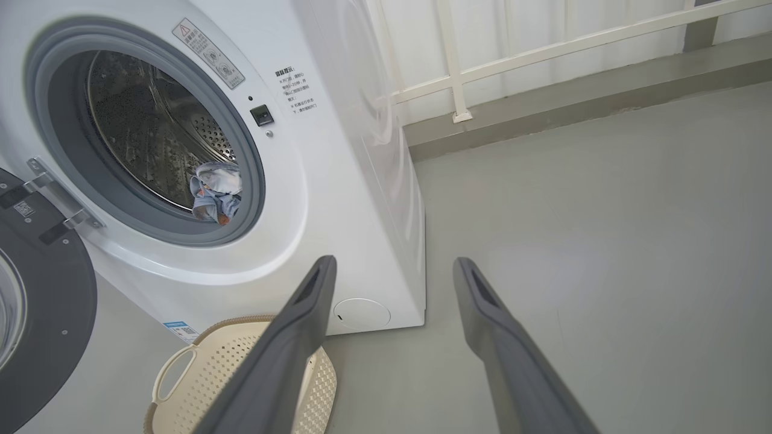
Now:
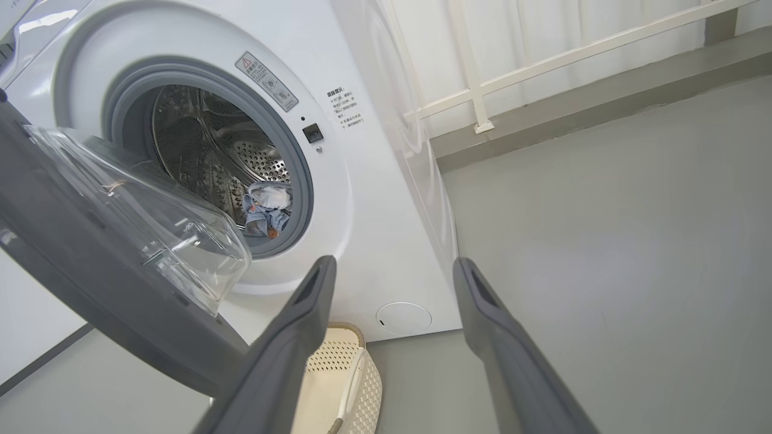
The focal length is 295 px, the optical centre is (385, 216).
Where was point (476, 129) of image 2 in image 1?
[454, 118]
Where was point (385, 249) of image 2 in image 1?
[341, 244]
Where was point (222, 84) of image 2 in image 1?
[158, 53]
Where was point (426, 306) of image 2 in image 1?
[383, 302]
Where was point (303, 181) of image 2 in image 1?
[253, 166]
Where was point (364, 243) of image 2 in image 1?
[319, 237]
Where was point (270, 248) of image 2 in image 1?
[220, 236]
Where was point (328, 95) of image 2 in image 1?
[276, 75]
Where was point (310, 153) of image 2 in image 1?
[260, 137]
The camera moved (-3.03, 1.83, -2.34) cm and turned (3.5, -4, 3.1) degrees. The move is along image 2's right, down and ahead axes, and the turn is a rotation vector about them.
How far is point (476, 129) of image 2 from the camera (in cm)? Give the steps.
Match in image 1: (454, 118)
Lens distortion: small
Without the rotation = (454, 118) rotated by (-3.5, 4, -3.1) degrees = (470, 132)
Parallax in x = 470 - 476 = -6 px, too small to triangulate
Estimated depth ≈ 107.1 cm
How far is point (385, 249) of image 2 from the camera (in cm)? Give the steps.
Match in image 1: (341, 244)
Lens distortion: small
Without the rotation = (341, 244) rotated by (-3.5, 4, -3.1) degrees = (364, 264)
Parallax in x = 364 - 385 = -21 px
Pixels from centre = 364 - 385 = -21 px
Depth = (focal length * move right - pixels from centre * move ahead) / parallax = (295 * (-3.03) - (-21) * (-2.34)) / (-21) = (-893.85 - 49.14) / (-21) = -942.99 / (-21) = 44.9 cm
